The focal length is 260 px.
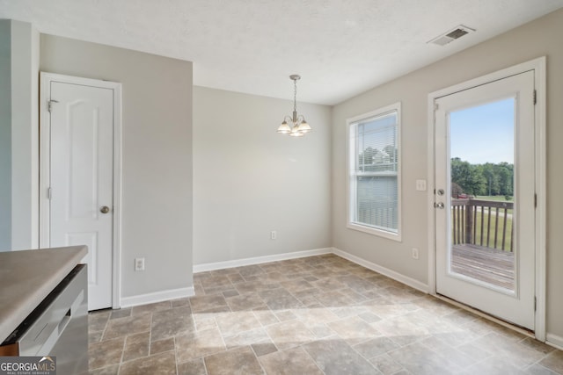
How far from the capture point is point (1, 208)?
2174mm

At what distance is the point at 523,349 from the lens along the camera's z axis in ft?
6.43

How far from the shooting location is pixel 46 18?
85.4 inches

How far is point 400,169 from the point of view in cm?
337

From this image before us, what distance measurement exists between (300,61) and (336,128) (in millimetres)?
1858

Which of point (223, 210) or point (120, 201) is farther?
point (223, 210)

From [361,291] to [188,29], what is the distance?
327 centimetres

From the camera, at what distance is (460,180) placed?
2.68m

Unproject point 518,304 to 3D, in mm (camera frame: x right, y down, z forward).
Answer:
(2059, 1016, 2232)

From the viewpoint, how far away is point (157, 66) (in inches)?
110

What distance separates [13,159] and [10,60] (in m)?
0.84

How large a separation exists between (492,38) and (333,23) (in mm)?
1514

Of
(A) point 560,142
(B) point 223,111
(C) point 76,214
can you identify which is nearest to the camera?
(A) point 560,142

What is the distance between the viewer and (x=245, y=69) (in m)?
3.12

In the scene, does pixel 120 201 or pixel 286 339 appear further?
pixel 120 201

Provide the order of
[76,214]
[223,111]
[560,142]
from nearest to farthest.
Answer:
[560,142]
[76,214]
[223,111]

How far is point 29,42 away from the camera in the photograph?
2230 mm

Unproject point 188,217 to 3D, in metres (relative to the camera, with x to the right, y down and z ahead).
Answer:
(-1.07, 0.34, 2.95)

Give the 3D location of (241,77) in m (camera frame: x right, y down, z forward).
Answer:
(-0.52, -1.43, 3.35)

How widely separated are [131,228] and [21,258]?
1.66 m

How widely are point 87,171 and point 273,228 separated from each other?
2.57 m

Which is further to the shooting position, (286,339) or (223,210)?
(223,210)

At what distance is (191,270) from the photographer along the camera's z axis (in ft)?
9.69
